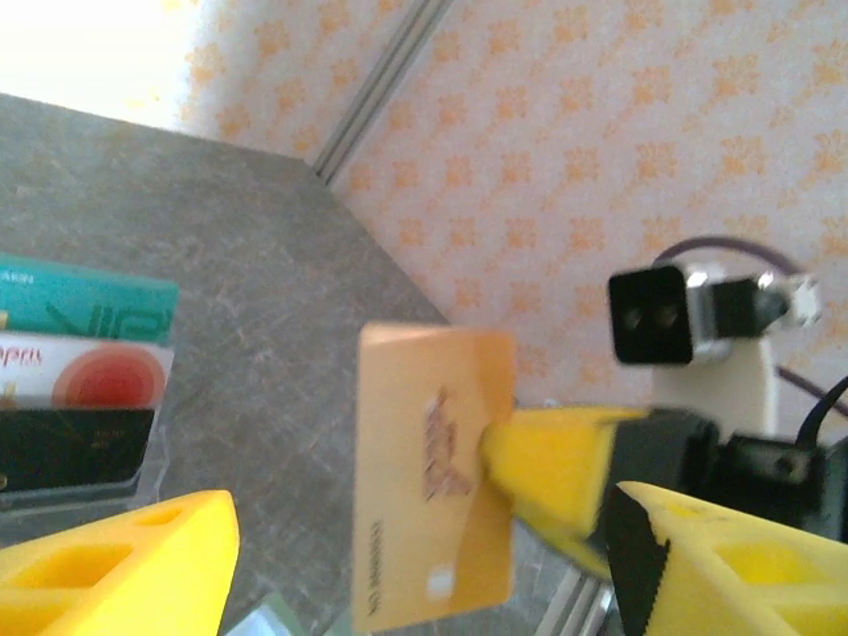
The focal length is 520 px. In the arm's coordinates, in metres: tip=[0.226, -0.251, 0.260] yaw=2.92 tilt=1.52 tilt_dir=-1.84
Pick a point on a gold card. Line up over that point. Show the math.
Gold card: pixel (424, 464)
Where the gripper would land: below the picture
Error right in the picture ≈ 0.023 m
Error up in the picture ≈ 0.048 m
Picture right, in the arm's axes = (cos(yaw), sin(yaw)) = (cos(2.92), sin(2.92)) = (-0.976, 0.220)
Picture up, in the arm's axes = (-sin(yaw), cos(yaw)) = (-0.220, -0.976)
Move = error right × picture right + error up × picture up = 0.023 × (-0.976, 0.220) + 0.048 × (-0.220, -0.976) = (-0.033, -0.042) m
Target = tip + move = (0.226, -0.251) + (-0.033, -0.042) = (0.193, -0.293) m
Length of the move = √((-0.033)² + (-0.042)²) = 0.053 m
Lined up already (within 0.02 m)? 0.053 ≥ 0.02, so no
